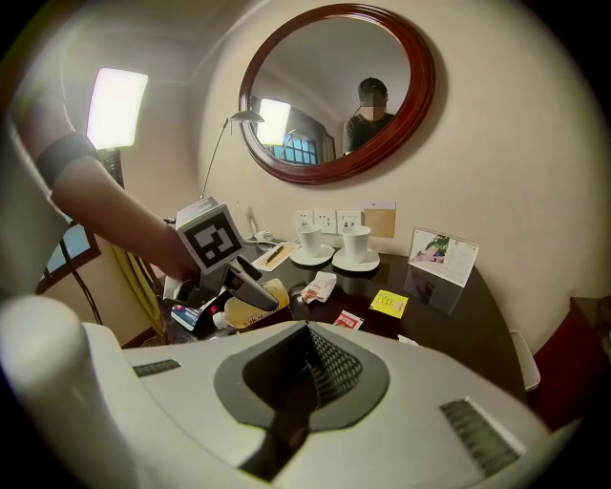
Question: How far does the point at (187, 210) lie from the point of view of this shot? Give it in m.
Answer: It's roughly 0.152 m from the lens.

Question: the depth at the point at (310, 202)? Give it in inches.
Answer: 21.5 in or so.

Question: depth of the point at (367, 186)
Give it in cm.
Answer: Roughly 41.6 cm.

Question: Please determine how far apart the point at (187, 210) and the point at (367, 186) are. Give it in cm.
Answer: ~45.7 cm

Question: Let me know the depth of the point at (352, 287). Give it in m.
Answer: The depth is 0.330 m.

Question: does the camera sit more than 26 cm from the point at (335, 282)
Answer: Yep.

